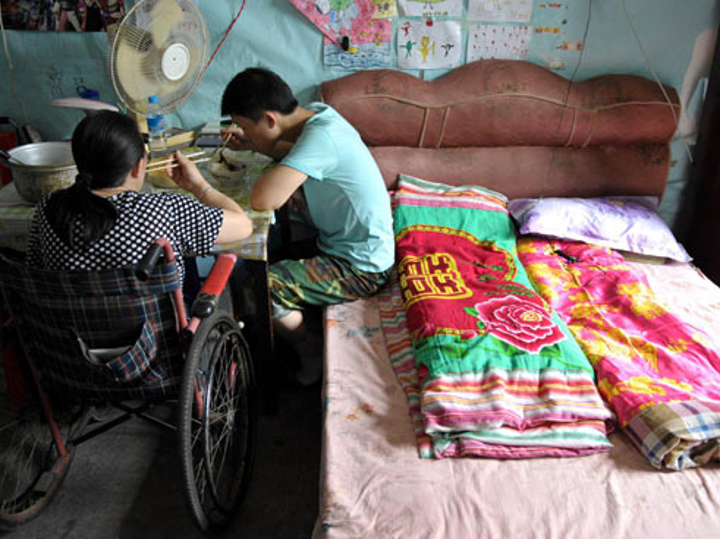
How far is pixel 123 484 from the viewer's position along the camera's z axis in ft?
5.97

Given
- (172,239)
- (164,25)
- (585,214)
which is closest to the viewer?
(172,239)

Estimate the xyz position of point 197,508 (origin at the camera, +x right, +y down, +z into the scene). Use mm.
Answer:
(-383, 565, 1382)

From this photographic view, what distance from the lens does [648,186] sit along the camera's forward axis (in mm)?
2667

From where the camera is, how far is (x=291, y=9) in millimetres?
2465

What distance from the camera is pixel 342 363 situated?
1.74m

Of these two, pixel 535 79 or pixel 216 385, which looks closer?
pixel 216 385

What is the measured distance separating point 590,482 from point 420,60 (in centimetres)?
188

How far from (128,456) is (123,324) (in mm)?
761

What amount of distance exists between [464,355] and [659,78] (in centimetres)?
189

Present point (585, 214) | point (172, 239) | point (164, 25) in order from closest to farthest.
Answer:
point (172, 239), point (164, 25), point (585, 214)

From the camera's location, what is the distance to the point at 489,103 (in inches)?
100

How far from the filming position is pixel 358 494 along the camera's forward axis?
1.32 m

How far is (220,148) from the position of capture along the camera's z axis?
2281 mm

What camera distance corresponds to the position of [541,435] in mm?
1447

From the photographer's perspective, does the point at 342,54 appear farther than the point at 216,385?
Yes

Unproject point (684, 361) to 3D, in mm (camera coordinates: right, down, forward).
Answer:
(941, 266, 1666)

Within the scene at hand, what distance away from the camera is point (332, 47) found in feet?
8.29

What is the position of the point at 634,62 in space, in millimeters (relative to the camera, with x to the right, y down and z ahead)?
(1260, -953, 2642)

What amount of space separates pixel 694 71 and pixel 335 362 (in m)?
2.20

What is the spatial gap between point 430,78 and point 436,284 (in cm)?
111

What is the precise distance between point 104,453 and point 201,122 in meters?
1.47

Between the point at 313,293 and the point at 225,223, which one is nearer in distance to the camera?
the point at 225,223
